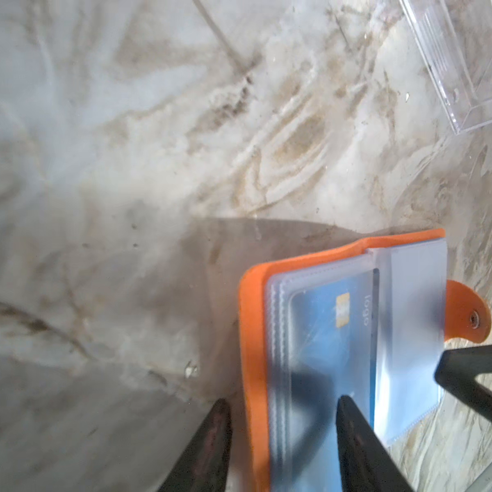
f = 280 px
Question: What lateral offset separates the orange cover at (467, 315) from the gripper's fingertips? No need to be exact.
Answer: The lateral offset of the orange cover at (467, 315) from the gripper fingertips is 11 cm right.

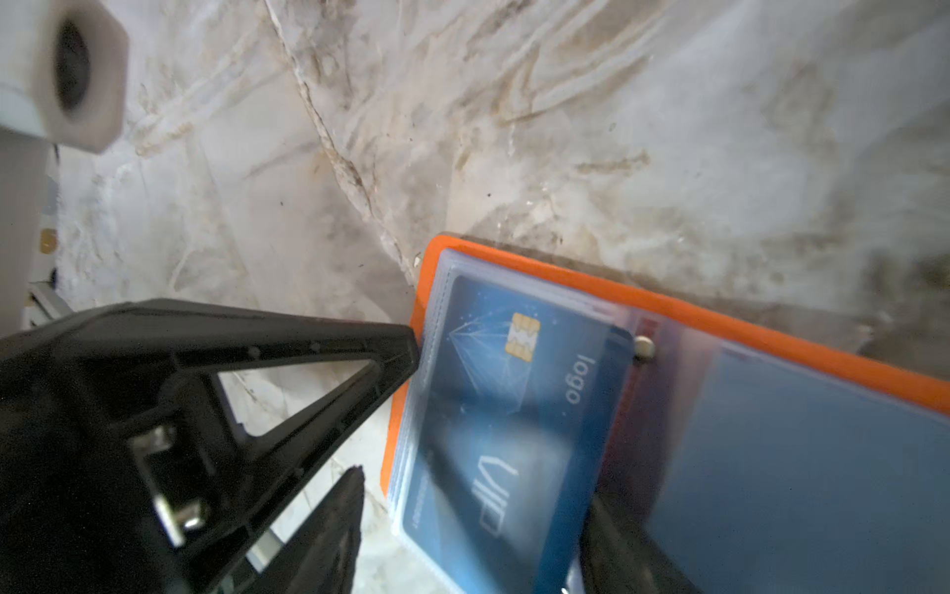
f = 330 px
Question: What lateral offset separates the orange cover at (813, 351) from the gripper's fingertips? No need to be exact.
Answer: The lateral offset of the orange cover at (813, 351) from the gripper fingertips is 8 cm right.

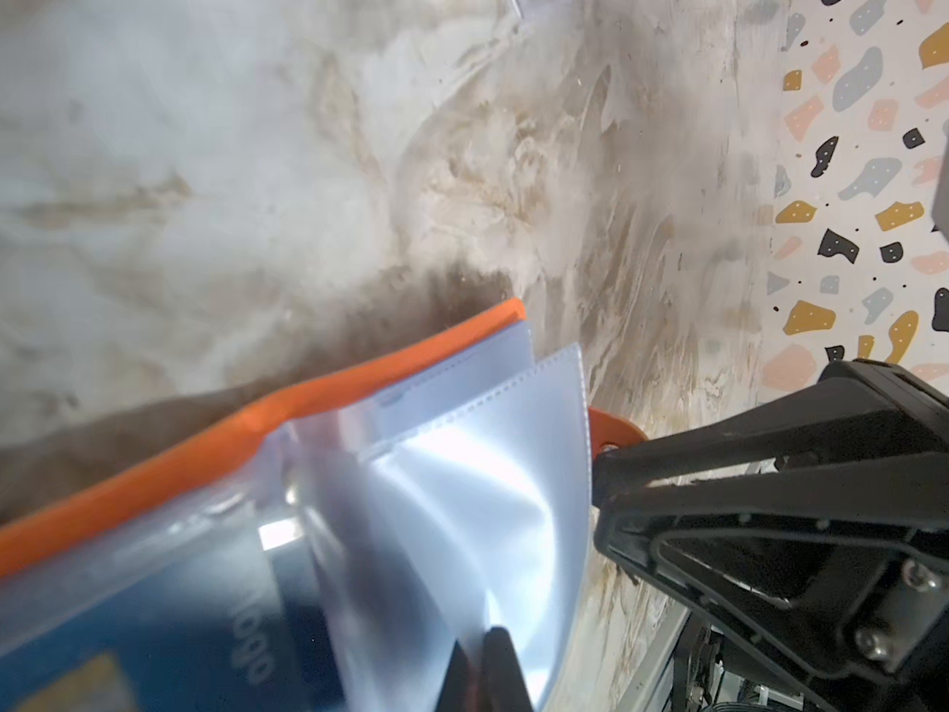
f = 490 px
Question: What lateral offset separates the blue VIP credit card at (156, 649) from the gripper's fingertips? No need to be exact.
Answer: The lateral offset of the blue VIP credit card at (156, 649) from the gripper fingertips is 4 cm left.

